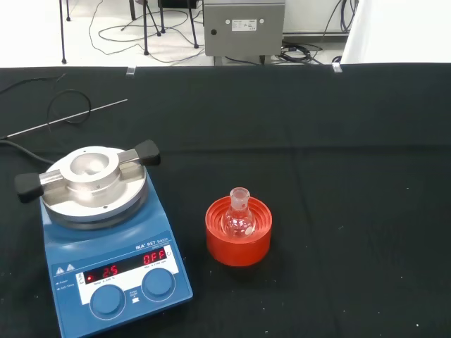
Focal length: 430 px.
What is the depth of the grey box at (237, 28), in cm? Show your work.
True span ≈ 43.0 cm
Edges: (204, 28), (282, 28)
Span in the image = 282 - 204 = 78 px
Depth = focal length · true span / span in the image = 430 · 43.0 / 78 = 237.1 cm
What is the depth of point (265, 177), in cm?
74.5
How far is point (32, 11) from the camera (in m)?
3.009
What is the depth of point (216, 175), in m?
0.748
